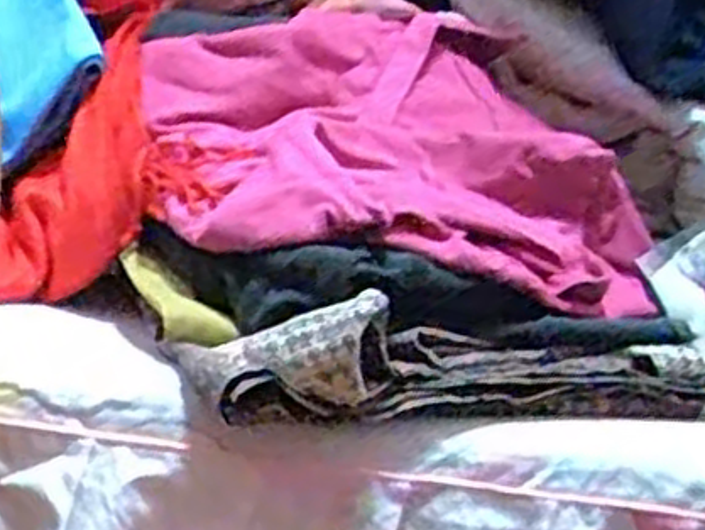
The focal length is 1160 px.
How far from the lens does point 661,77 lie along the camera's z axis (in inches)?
28.19

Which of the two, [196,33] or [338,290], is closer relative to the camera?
[338,290]

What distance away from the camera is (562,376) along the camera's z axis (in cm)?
56.3

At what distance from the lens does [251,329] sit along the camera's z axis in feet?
1.731

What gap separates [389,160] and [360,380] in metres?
0.157

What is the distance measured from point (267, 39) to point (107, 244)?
0.152 m

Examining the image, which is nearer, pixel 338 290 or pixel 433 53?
pixel 338 290

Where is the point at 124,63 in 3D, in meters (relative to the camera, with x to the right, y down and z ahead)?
(-0.125, -0.110, 0.627)

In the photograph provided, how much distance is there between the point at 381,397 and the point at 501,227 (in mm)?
133

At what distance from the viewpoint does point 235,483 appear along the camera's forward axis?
1.681 ft

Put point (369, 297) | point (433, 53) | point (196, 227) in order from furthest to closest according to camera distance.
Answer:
point (433, 53) > point (196, 227) > point (369, 297)

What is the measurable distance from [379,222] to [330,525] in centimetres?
13.8

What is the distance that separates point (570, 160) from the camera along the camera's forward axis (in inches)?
24.17

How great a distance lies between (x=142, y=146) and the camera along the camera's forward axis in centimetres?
57.8

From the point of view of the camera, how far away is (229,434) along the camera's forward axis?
510 mm

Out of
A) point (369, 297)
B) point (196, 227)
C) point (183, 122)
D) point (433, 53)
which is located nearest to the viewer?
point (369, 297)

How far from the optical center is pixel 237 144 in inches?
23.66

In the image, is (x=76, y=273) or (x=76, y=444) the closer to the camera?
(x=76, y=444)

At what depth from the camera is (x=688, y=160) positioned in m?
0.722

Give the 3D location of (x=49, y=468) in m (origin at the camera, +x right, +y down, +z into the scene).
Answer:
(-0.133, 0.089, 0.503)

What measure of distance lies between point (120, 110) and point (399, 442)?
0.749 ft

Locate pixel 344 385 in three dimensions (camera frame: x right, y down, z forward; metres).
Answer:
(-0.004, 0.051, 0.492)

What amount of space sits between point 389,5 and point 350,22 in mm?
54
